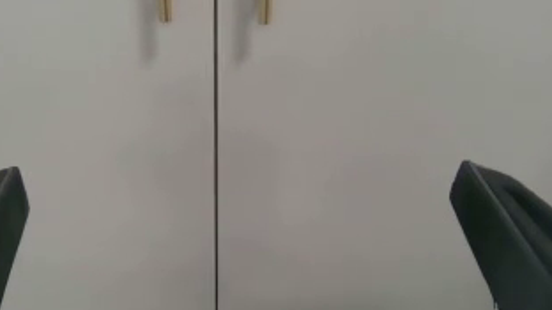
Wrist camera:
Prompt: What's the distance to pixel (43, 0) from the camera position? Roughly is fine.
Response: 48 centimetres.

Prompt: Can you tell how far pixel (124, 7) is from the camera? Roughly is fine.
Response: 48 centimetres.

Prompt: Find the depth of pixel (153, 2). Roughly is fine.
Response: 48 centimetres.

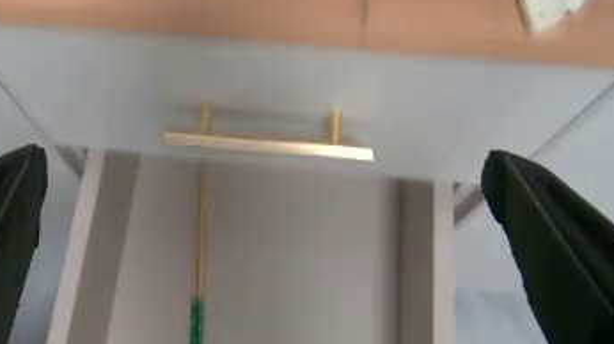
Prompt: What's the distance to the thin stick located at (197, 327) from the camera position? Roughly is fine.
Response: 64 centimetres.

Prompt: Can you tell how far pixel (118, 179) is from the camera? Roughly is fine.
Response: 60 centimetres.

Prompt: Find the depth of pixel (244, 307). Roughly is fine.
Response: 65 centimetres.

